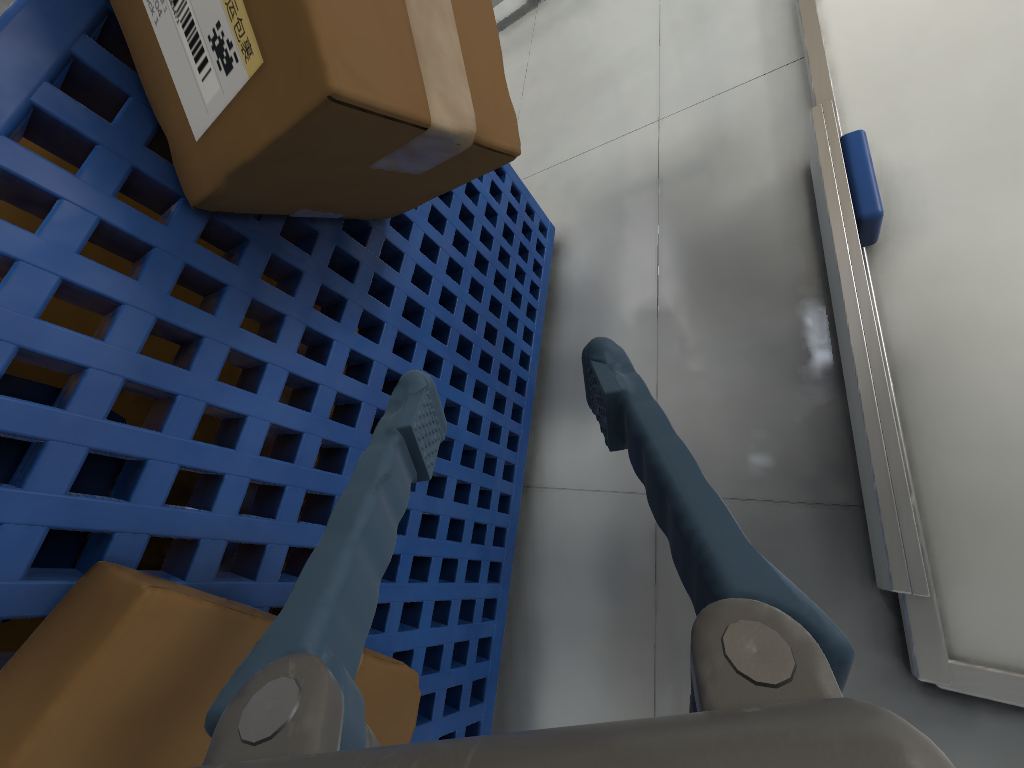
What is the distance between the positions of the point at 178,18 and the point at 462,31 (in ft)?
0.46

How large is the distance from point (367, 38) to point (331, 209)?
142mm

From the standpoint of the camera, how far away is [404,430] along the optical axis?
14.2cm

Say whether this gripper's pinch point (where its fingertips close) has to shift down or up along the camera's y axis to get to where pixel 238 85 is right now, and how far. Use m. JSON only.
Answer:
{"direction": "up", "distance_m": 0.140}

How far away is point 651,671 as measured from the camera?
1.319 ft

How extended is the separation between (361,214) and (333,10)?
0.569ft

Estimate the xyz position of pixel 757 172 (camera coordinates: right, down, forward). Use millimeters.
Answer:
(317, -273, 528)

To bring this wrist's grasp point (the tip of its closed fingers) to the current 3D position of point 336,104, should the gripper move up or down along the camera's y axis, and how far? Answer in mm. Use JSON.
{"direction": "up", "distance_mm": 119}

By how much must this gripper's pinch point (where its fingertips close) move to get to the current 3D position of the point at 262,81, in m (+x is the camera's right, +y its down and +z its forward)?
(-0.110, -0.136, 0.004)

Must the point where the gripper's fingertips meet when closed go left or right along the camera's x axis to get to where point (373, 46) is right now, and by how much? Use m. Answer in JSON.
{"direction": "left", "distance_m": 0.061}

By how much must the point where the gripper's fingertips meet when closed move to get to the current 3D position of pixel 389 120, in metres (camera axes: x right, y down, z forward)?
(-0.058, -0.127, 0.017)

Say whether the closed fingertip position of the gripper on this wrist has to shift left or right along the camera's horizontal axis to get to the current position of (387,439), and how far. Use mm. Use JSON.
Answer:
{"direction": "left", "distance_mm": 42}

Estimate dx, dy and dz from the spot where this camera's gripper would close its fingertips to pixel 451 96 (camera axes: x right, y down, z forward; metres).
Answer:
(-0.033, -0.160, 0.048)

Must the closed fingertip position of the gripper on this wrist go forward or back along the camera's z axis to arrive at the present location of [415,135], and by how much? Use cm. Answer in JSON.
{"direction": "forward", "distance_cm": 3.9}

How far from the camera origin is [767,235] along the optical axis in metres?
0.49

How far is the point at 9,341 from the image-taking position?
0.607 feet

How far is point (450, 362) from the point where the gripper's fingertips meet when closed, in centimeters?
26.1

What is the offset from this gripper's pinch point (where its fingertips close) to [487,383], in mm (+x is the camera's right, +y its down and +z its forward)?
(-28, -3, 302)

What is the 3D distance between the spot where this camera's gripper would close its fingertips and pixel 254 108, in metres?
0.18

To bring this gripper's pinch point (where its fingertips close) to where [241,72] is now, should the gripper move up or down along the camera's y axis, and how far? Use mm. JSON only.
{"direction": "up", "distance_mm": 143}
